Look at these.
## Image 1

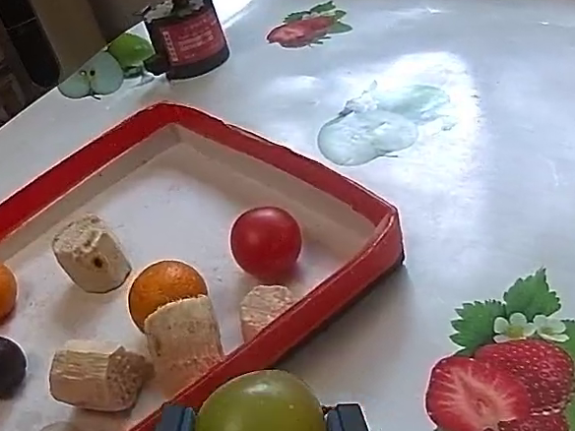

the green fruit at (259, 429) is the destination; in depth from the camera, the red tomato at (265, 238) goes closer
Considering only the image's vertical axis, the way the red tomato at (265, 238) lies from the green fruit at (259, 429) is up.
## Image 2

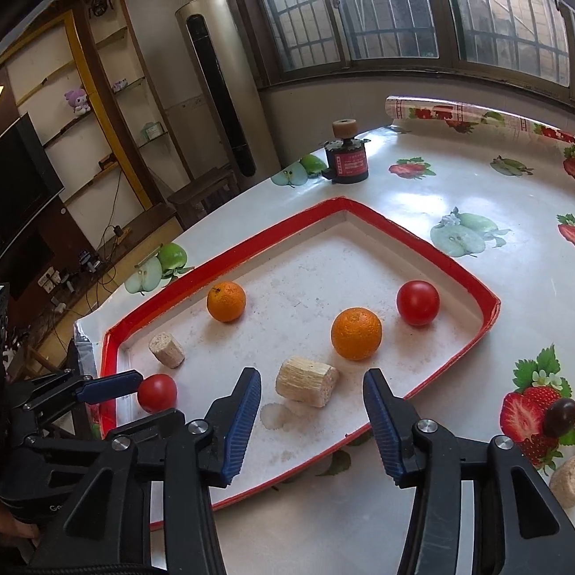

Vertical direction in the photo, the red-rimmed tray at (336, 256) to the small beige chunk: down.
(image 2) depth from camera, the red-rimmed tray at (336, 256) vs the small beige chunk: farther
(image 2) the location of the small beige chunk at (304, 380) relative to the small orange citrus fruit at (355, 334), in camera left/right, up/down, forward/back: 32 mm to the left, 26 mm down and 12 mm back
